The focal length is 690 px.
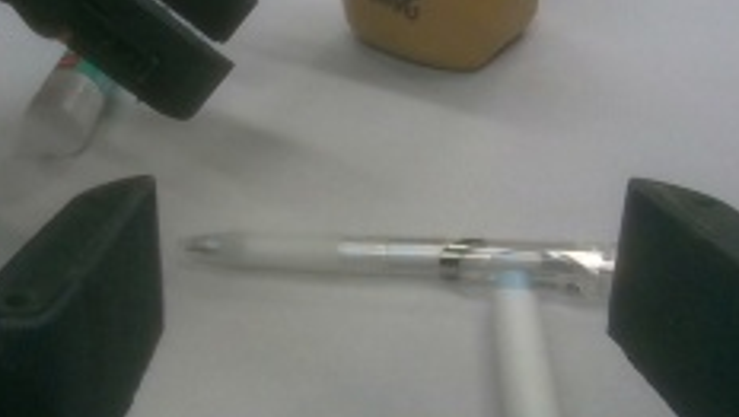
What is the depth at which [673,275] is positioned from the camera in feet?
0.29

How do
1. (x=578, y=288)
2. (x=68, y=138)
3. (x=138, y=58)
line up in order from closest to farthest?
(x=138, y=58), (x=578, y=288), (x=68, y=138)

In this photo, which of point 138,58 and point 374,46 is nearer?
point 138,58

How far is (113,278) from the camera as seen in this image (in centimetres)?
8.0

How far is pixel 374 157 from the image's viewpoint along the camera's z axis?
257 millimetres

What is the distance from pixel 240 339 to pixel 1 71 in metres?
0.22

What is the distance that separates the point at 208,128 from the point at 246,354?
0.12m

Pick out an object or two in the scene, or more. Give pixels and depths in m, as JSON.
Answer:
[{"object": "white pen", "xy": [530, 402], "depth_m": 0.166}]

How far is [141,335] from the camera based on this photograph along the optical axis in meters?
0.09

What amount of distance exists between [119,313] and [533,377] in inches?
4.60

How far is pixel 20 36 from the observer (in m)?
0.36

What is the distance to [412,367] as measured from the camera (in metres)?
0.19

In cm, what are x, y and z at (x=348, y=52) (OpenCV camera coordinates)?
(-1.0, -7.2, 31.7)

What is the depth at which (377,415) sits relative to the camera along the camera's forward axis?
0.18 m

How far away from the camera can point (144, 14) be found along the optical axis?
0.17 m

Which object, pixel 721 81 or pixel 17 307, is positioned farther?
pixel 721 81

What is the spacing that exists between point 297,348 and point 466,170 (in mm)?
91

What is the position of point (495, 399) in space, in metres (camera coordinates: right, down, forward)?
(0.031, 0.048, 0.180)
